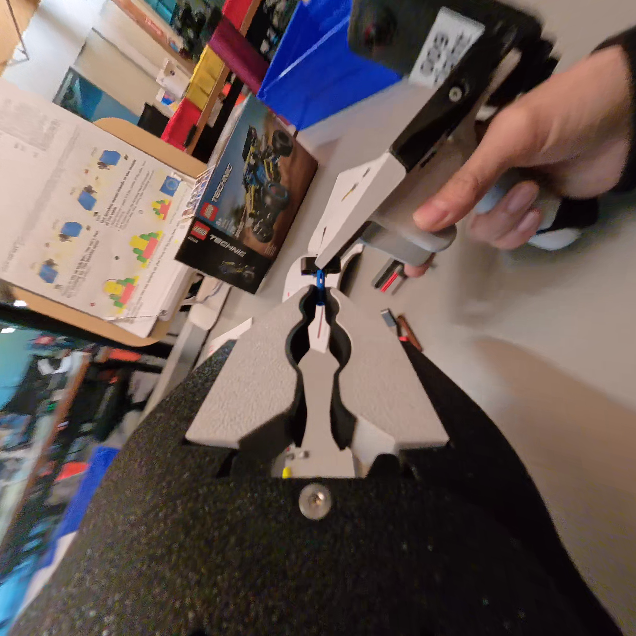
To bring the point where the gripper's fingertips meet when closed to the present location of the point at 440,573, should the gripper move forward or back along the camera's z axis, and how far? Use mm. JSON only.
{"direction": "back", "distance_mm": 111}

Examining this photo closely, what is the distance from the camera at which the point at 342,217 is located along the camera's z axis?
141mm

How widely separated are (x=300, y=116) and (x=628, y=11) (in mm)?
456

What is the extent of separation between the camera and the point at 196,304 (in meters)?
0.652

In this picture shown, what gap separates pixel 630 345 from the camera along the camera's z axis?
15.0cm

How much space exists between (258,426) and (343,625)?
3.8 cm

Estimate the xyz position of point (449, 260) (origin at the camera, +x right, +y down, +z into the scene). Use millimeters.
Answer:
(119, -52, 243)

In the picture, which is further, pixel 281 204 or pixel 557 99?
pixel 281 204

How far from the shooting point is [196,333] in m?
0.607

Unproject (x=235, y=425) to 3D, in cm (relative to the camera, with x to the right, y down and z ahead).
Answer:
(-2.1, 2.7, 6.8)

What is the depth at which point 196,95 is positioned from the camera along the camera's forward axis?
60.98 inches

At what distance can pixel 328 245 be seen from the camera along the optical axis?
0.142 meters

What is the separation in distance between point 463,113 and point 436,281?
0.137m

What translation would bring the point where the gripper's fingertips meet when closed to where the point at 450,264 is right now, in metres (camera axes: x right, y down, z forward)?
(0.119, -0.033, 0.088)

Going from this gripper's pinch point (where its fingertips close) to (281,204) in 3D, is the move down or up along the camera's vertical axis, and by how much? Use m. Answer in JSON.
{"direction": "up", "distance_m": 0.174}

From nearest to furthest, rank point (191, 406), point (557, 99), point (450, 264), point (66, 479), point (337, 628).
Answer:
point (337, 628) < point (191, 406) < point (557, 99) < point (450, 264) < point (66, 479)

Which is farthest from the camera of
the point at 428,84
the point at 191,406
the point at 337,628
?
the point at 428,84

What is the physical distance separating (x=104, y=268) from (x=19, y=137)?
227 mm

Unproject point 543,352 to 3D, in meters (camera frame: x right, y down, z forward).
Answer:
(0.148, 0.023, 0.175)

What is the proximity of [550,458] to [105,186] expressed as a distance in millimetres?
637

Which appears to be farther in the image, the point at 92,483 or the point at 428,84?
the point at 92,483

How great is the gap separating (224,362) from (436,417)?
0.065 meters

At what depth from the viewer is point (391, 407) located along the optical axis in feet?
0.238

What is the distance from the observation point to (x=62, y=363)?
173.2 cm

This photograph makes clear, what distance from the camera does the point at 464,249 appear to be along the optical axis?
0.236 meters

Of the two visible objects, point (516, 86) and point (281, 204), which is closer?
point (516, 86)

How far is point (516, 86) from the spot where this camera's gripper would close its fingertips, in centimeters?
16.8
